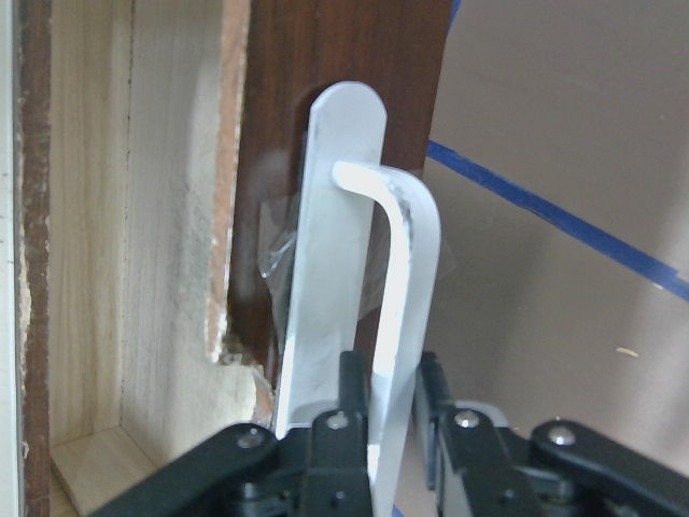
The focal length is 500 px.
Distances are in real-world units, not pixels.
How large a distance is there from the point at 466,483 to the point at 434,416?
1.37 inches

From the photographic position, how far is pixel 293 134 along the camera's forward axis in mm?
123

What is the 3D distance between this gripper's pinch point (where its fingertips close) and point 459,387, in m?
0.167

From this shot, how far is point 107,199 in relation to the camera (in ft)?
1.055

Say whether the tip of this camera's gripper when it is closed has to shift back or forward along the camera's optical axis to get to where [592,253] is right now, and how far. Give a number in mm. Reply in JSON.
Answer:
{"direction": "forward", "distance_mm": 89}

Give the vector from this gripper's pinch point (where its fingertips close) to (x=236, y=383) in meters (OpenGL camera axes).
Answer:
(-0.072, -0.027, -0.101)

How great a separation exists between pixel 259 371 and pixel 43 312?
0.145 meters

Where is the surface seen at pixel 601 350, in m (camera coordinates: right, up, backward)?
(0.123, -0.047, -0.249)

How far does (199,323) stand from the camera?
0.936 feet

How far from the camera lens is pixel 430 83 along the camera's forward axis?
14.5 centimetres

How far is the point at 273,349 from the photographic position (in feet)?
0.473

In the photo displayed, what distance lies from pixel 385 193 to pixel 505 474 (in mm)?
65

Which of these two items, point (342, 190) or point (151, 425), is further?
point (151, 425)

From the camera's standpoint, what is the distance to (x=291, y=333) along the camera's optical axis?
141 millimetres

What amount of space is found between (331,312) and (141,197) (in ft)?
0.731

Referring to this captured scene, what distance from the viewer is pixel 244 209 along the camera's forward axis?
4.78 inches

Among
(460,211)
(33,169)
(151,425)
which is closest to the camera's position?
(33,169)

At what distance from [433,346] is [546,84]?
0.166 m

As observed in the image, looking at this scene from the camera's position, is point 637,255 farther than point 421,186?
Yes

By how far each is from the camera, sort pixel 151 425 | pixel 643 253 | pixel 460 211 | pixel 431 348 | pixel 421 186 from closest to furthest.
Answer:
pixel 421 186 → pixel 643 253 → pixel 460 211 → pixel 431 348 → pixel 151 425

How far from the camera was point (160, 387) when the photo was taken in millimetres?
333

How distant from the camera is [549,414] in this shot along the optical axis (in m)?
0.271

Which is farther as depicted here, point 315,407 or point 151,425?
point 151,425

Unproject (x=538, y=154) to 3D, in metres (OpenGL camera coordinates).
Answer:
(0.097, 0.054, -0.264)

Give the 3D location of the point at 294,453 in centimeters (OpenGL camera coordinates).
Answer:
(-1.2, -4.1, -10.5)

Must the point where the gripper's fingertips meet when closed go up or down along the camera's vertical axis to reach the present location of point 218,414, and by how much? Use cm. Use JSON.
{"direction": "down", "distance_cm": 4.9}

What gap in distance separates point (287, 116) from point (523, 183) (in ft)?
0.608
